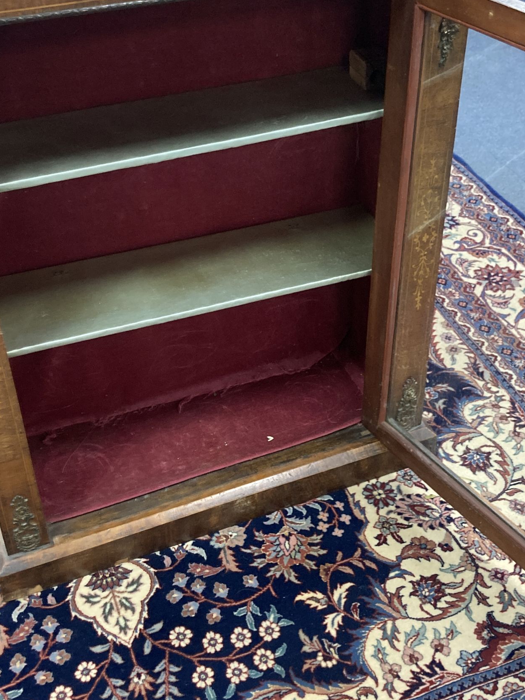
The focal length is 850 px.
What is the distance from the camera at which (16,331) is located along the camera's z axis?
1.60 m

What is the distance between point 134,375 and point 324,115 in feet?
2.60

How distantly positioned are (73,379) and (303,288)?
608mm

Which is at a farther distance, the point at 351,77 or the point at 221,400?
the point at 221,400

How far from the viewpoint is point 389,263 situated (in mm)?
1711

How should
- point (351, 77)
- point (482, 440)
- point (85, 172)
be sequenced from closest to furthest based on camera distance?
point (85, 172)
point (351, 77)
point (482, 440)

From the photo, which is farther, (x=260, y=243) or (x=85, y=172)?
(x=260, y=243)

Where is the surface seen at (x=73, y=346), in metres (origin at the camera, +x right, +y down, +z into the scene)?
(-0.42, -0.01, 1.92)

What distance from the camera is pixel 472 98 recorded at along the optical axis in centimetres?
365

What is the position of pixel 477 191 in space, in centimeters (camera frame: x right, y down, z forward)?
(79, -58, 308)

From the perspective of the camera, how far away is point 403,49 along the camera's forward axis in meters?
1.47

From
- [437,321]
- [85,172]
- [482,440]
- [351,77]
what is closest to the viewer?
[85,172]

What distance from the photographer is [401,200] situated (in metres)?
1.62

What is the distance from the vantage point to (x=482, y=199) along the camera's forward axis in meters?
3.02

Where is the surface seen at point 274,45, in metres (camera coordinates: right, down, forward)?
(0.02, -0.61, 1.69)

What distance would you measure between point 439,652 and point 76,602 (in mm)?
735

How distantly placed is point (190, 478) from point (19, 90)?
887mm

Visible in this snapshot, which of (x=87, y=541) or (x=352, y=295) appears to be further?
(x=352, y=295)

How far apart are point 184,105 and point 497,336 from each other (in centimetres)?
120

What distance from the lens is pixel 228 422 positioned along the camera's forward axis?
2.04 meters

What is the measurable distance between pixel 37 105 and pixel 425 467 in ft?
3.39

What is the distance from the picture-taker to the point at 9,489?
1.66m

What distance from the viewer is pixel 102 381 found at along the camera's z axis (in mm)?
2006
